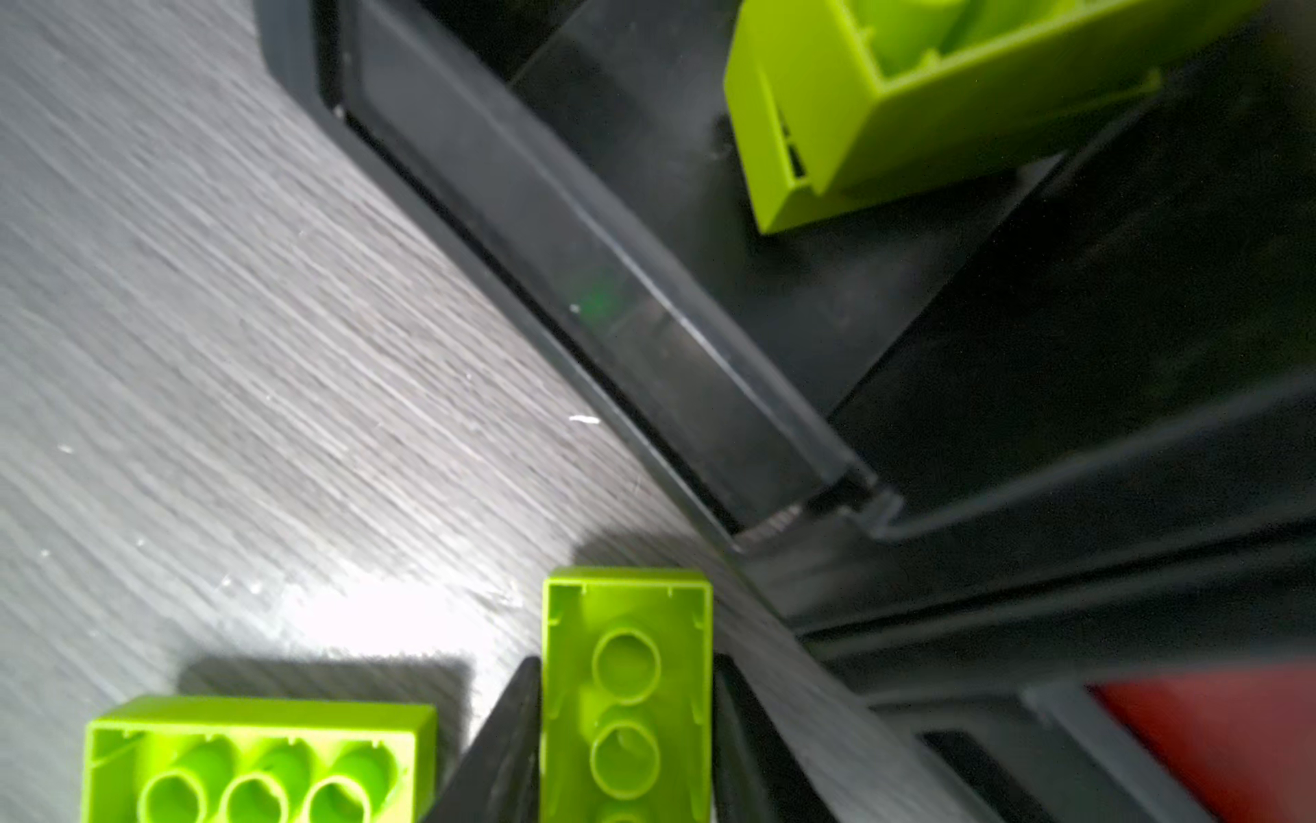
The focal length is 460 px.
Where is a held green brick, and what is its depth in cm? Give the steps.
Location: (626, 712)
Opposite edges: (542, 695), (711, 695)
Span in pixels = 711 - 542 = 169 px
Physical span ~ 3.1 cm
Depth = focal length * physical span / span in pixels = 460 * 3.1 / 169 = 8.4 cm
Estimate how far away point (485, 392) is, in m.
0.103
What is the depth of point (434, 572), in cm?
10.1
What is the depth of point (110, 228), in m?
0.107
